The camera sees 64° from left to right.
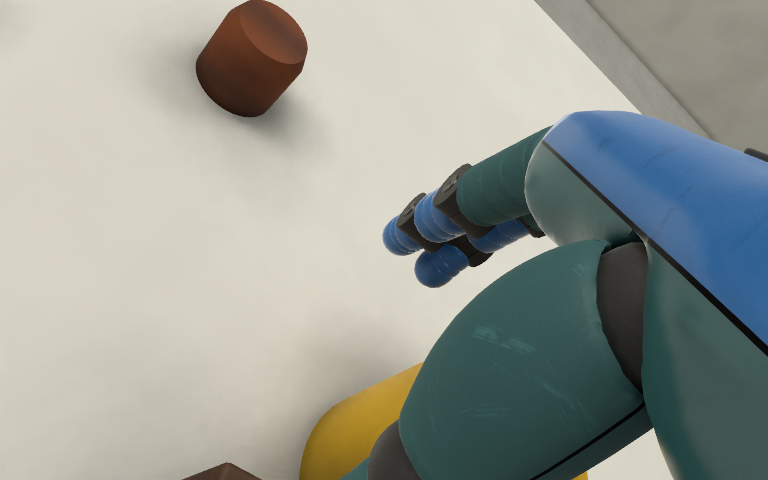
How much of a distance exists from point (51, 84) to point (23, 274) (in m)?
0.079

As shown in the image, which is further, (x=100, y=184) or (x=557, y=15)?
(x=557, y=15)

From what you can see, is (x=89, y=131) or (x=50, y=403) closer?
(x=50, y=403)

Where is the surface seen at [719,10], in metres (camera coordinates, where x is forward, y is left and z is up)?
(3.560, -1.933, 1.322)

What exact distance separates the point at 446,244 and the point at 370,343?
9.0cm

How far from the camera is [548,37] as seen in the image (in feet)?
1.900

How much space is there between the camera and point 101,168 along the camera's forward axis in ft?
0.769

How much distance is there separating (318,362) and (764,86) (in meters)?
4.390

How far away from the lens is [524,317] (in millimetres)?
85

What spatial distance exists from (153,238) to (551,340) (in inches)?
7.47

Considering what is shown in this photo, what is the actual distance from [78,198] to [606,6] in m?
4.004

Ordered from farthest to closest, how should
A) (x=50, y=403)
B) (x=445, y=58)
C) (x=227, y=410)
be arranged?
(x=445, y=58), (x=227, y=410), (x=50, y=403)

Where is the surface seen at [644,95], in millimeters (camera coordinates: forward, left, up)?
(3645, -1537, 853)

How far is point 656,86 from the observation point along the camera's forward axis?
3.873 metres

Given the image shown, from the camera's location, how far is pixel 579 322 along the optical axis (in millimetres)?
81

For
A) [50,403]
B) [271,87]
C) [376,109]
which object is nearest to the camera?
[50,403]

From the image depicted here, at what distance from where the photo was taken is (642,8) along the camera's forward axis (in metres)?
3.654

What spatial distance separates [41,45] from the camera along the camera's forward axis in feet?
0.789

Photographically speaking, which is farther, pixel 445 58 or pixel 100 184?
pixel 445 58

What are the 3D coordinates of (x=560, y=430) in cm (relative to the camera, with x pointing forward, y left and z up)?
(8.3, -2.4, -2.6)

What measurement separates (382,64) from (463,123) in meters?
0.070

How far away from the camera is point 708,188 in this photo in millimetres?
79

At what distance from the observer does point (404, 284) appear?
313mm
